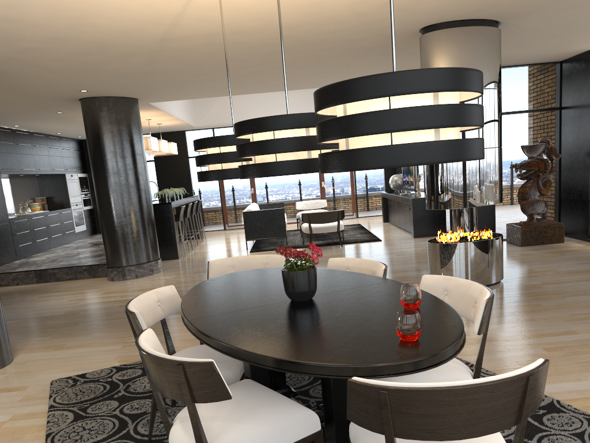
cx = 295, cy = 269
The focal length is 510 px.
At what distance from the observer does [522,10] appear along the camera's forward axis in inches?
190

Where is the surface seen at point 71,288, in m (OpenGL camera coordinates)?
(-3.38, -0.27, -7.68)

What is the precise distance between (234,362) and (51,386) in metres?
1.84

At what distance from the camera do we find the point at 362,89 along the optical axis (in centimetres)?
144

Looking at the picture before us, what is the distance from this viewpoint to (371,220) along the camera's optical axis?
43.6 ft

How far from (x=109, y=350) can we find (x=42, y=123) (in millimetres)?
6986

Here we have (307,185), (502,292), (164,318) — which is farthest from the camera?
(307,185)

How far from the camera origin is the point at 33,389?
3.82 metres

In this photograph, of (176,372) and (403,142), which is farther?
(176,372)

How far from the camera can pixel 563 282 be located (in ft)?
18.0

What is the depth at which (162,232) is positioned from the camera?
373 inches

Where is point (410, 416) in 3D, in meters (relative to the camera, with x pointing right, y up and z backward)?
(0.34, -0.43, -1.49)

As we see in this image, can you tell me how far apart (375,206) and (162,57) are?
9.42 meters

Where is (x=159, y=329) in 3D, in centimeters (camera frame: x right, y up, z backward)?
(-136, -59, -509)

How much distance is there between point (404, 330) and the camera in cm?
189

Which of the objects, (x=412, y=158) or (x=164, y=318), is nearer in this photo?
(x=412, y=158)

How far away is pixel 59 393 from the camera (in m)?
3.66

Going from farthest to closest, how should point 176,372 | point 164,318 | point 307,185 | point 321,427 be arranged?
point 307,185
point 164,318
point 321,427
point 176,372

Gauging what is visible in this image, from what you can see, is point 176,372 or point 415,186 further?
point 415,186

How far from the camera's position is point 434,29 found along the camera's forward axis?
5.08 m

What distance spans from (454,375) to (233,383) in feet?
3.63

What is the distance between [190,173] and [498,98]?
9.81 meters

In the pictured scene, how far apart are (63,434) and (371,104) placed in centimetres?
268
